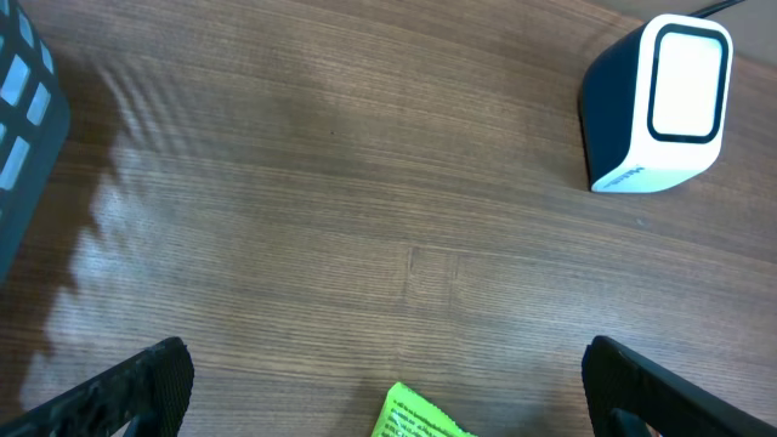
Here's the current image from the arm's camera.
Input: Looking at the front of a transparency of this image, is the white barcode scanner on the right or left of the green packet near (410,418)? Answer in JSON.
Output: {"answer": "right"}
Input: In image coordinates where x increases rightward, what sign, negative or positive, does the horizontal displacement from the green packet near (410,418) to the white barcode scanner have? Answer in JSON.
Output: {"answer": "positive"}
